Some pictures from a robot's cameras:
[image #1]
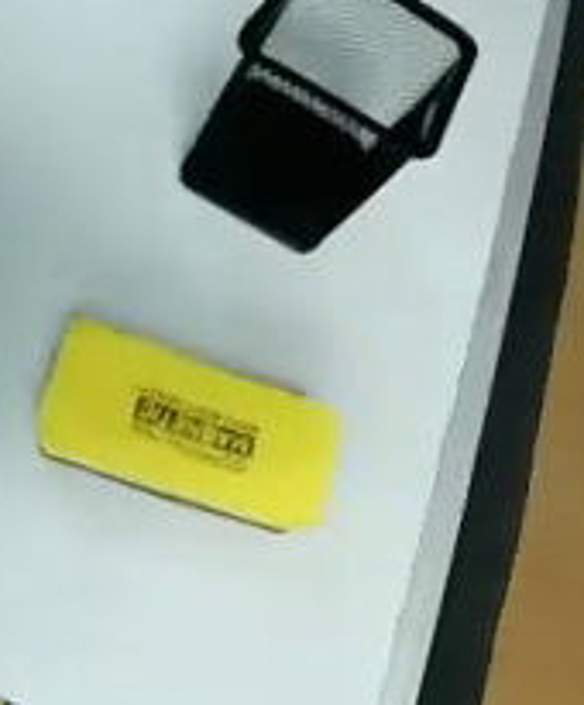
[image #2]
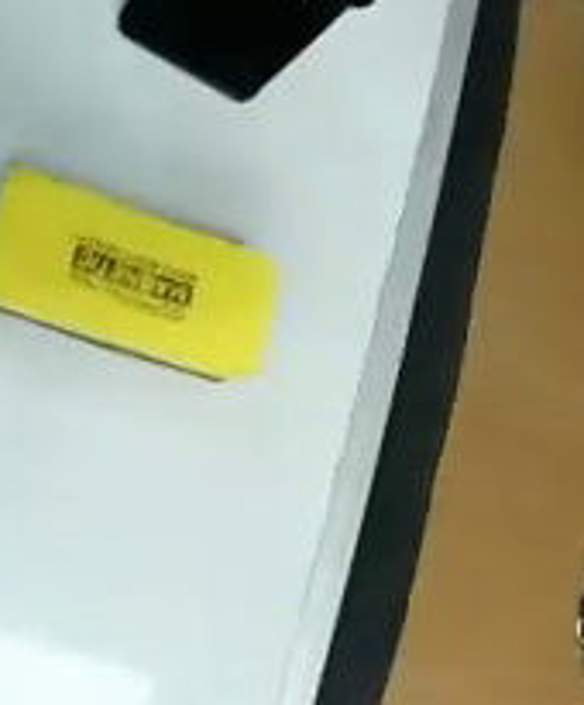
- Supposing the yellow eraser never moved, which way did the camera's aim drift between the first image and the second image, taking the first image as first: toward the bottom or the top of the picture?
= the bottom
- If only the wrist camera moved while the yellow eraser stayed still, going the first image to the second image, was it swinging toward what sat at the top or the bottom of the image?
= the bottom
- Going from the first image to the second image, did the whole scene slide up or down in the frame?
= up
